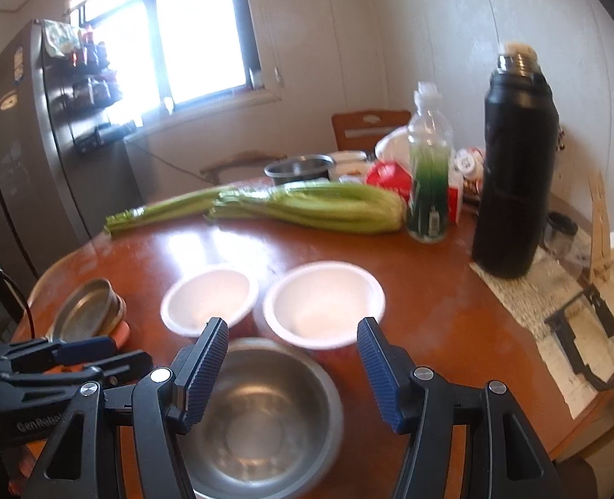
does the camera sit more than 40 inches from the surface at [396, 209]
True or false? false
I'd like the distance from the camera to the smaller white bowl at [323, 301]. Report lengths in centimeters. Roughly 28.8 centimeters.
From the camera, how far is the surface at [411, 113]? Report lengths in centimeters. Around 112.9 centimeters.
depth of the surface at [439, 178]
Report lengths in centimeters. The camera is 32.2 centimeters from the surface at [439, 178].
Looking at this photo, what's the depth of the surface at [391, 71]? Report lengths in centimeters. Somewhere near 115.5 centimeters.
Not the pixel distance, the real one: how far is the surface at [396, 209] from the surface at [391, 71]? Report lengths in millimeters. Approximately 1243 millimeters.
